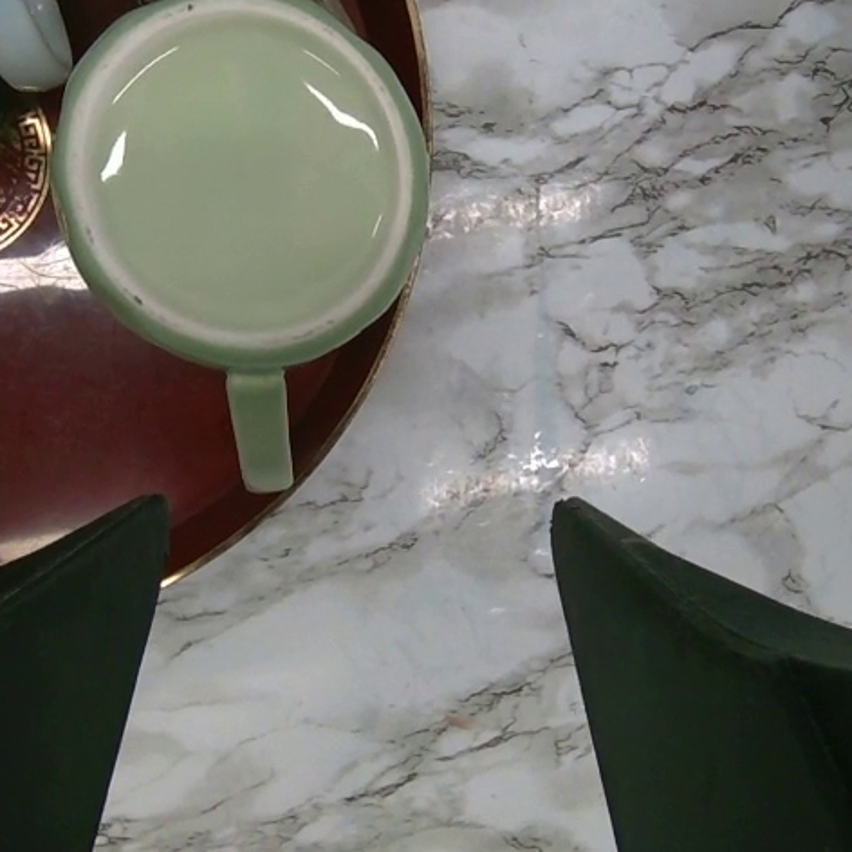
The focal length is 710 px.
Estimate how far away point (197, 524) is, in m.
0.240
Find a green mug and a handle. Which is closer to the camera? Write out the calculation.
Green mug: at (240, 175), depth ≈ 14.8 cm
Handle: at (257, 396), depth ≈ 17.0 cm
Compare the depths: 14.8 < 17.0
Answer: green mug
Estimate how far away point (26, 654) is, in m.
0.093
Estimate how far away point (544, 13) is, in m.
0.242
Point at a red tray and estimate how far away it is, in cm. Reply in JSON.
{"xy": [27, 417], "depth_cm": 23.2}
